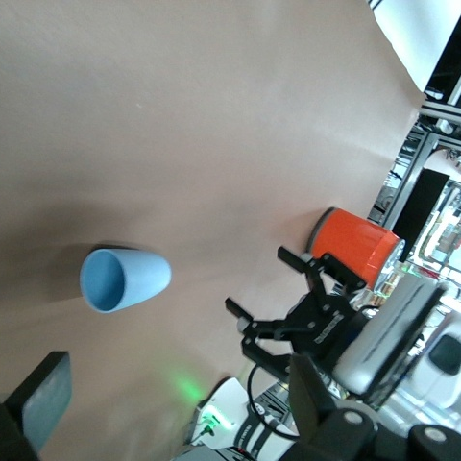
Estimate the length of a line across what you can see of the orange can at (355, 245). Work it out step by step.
Physical size ~ 22.2 cm
Edge pixels: (316, 224), (392, 265)
Size in pixels = sqrt((392 - 316)**2 + (265 - 224)**2) = 86 px
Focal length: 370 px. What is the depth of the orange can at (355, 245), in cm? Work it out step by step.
Distance from the camera = focal length * physical size / size in pixels = 370 * 22.2 / 86 = 95.5 cm
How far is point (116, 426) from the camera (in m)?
0.704
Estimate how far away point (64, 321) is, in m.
0.484
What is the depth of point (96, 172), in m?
0.422
